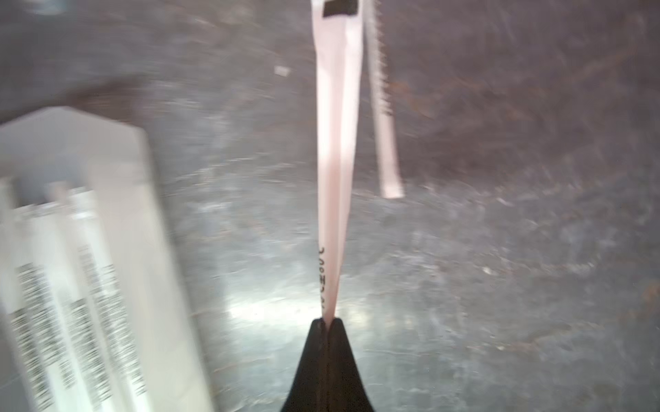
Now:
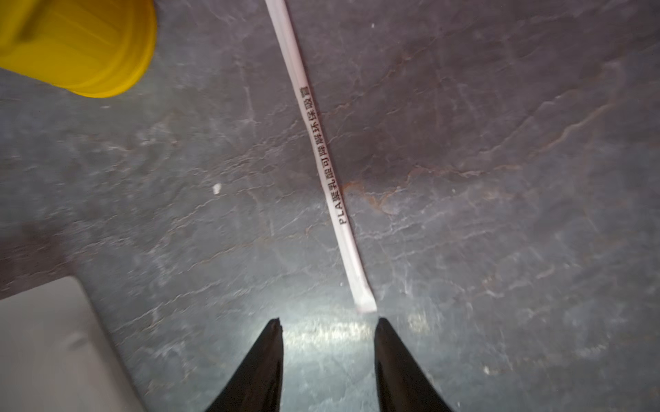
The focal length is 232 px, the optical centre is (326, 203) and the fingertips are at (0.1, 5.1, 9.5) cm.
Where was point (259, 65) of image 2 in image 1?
out of view
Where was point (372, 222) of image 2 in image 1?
[410, 121]
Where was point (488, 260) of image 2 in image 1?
[504, 171]
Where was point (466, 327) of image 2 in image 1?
[476, 228]
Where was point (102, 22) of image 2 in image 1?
out of view
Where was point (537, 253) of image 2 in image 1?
[547, 172]
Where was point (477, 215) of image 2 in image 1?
[501, 129]
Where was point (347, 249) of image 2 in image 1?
[387, 137]
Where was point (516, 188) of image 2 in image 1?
[538, 110]
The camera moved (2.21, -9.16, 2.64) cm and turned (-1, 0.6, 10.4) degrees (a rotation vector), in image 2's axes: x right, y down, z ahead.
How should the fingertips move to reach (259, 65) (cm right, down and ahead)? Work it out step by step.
In image 1: out of view, so can't triangulate
Depth ≈ 16.1 cm
Right of the camera ≈ -4.7 cm
Down from the camera ≈ -9.0 cm
From the fingertips = (right, down, depth) - fingertips = (-4.7, -9.0, 16.1) - (0.1, 5.1, 9.5) = (-4.8, -14.1, 6.6) cm
Between the fingers? no
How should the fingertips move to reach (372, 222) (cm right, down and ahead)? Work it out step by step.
In image 1: (410, 121)
Lens distortion: small
Without the rotation = (410, 121) rotated by (1, -0.6, -10.4) degrees = (391, 103)
Disparity in y = 103 - 222 = -119 px
Pixels from centre = 103 - 203 = -100 px
Depth = (focal length * move down - pixels from centre * move ahead) / disparity = (232 * (-9.16) - (-100) * 2.64) / (-119) = (-2125.12 - (-264)) / (-119) = -1861.12 / (-119) = 15.6 cm
Right of the camera = (x - centre x) * depth / focal length = (372 - 326) * 15.6 / 232 = 3.1 cm
Down from the camera = (y - centre y) * depth / focal length = (222 - 203) * 15.6 / 232 = 1.3 cm
From the fingertips = (right, down, depth) - fingertips = (3.1, 1.3, 15.6) - (0.1, 5.1, 9.5) = (3.0, -3.8, 6.1) cm
Between the fingers? no
